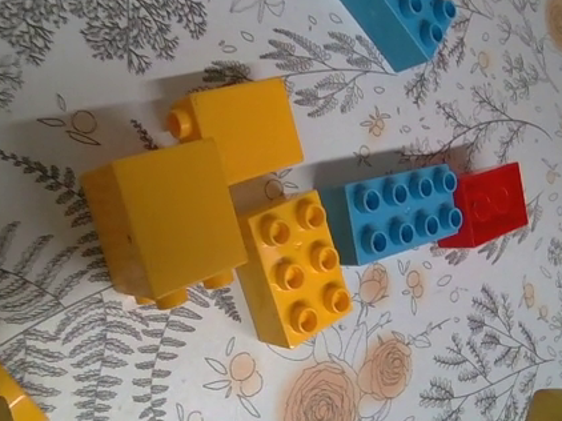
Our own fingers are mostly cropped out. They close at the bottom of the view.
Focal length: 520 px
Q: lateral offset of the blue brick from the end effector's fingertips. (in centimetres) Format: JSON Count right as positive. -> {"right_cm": 5.6}
